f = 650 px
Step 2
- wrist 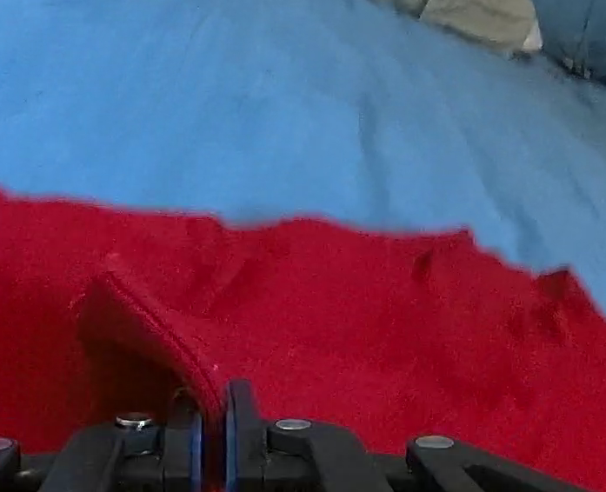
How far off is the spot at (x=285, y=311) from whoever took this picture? 24.0 centimetres
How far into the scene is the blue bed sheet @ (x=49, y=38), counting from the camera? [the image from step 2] 35.9 centimetres
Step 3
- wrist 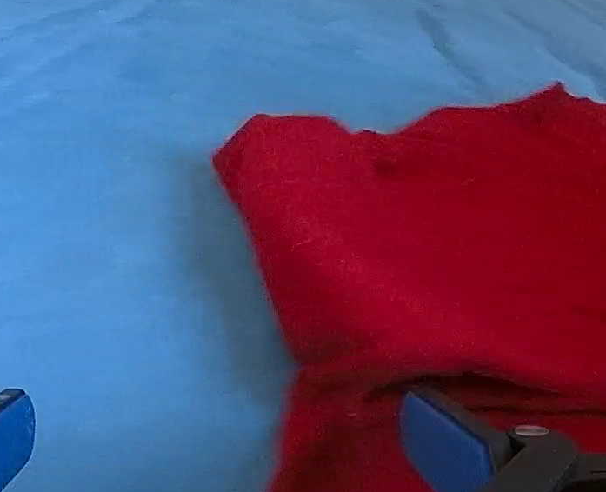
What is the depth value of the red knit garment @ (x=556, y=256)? 23.1 centimetres
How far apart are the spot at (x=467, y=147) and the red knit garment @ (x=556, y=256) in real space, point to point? 8.6 centimetres
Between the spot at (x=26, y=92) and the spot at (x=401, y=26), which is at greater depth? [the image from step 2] the spot at (x=401, y=26)
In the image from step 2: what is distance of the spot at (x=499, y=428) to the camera 23.5 centimetres
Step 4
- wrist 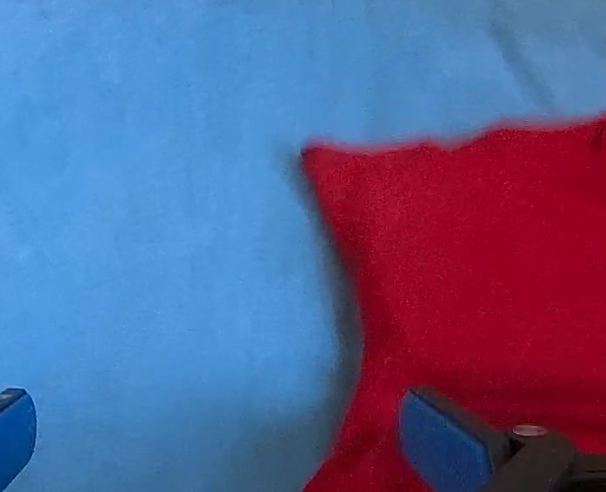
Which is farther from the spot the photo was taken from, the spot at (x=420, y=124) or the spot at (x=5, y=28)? the spot at (x=5, y=28)
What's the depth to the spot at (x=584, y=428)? 17.3 centimetres
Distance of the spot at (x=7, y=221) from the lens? 23.3 centimetres
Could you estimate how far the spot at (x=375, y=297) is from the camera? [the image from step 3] 18.5 centimetres
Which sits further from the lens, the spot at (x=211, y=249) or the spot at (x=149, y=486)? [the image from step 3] the spot at (x=211, y=249)
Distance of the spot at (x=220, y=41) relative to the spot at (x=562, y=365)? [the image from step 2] 34.4 centimetres
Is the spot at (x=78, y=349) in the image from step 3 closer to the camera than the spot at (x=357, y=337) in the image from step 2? yes
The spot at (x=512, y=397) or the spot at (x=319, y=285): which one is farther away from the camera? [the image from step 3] the spot at (x=319, y=285)
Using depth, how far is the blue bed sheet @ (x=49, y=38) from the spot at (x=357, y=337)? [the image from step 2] 26.8 centimetres
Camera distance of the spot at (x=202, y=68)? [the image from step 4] 37.2 centimetres
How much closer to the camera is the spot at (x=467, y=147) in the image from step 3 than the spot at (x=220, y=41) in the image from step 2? 17.8 centimetres
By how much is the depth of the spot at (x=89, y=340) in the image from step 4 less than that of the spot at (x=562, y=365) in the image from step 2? 10.3 centimetres
